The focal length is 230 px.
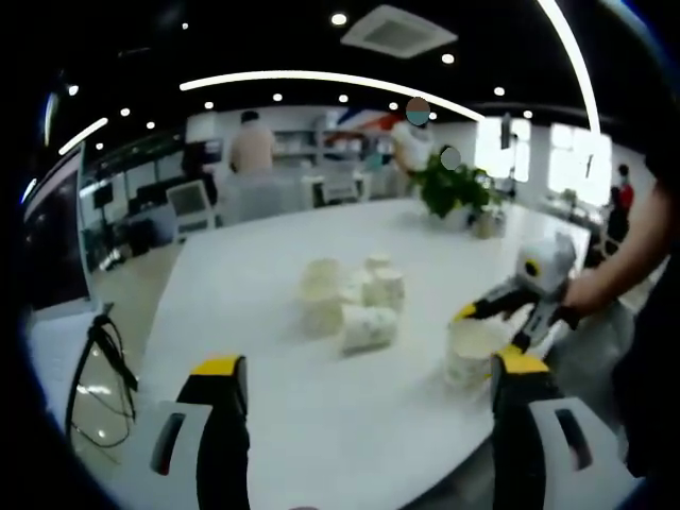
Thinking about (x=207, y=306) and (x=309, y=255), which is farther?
(x=309, y=255)

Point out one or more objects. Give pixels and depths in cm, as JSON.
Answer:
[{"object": "lone upright cup", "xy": [471, 353], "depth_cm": 22.9}, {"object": "white table", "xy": [266, 425], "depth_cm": 21.0}]

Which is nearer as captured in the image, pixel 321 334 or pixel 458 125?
pixel 321 334

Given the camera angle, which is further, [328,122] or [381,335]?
[328,122]

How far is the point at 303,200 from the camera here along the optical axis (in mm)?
1183

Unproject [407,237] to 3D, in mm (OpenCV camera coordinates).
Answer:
(160, -86, 817)

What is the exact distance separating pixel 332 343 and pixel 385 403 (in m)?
0.139

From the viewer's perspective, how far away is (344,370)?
1.005 ft

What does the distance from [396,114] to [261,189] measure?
566.1 cm

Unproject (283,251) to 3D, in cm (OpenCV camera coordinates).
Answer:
(-26.1, -3.1, 70.3)

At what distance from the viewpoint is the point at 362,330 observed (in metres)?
0.320

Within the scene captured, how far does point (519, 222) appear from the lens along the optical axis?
3.682 feet

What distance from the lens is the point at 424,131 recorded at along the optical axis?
1.592m

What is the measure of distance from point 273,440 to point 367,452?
11.3 cm

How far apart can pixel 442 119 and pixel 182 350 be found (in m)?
7.133

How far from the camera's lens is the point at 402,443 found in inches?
7.82

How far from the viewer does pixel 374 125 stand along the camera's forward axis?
5.031 meters

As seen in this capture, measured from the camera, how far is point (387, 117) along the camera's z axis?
509.7 cm
